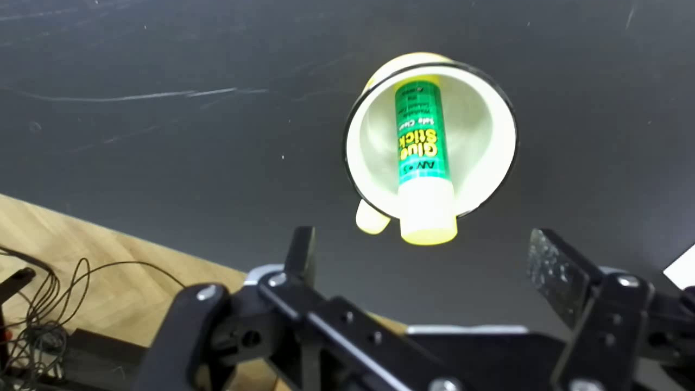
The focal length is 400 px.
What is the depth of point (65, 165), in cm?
34.0
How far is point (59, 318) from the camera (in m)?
1.473
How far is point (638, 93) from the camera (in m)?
0.280
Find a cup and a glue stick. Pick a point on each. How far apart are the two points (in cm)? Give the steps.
Cup: pixel (435, 67), depth: about 19.9 cm
Glue stick: pixel (425, 188), depth: about 21.8 cm
Offset in the image plane: about 6.0 cm
Depth offset = 21.8 - 19.9 = 1.9 cm
Straight-line distance = sqrt(offset in the image plane^2 + depth offset^2) = sqrt(6.0^2 + 1.9^2) = 6.3 cm
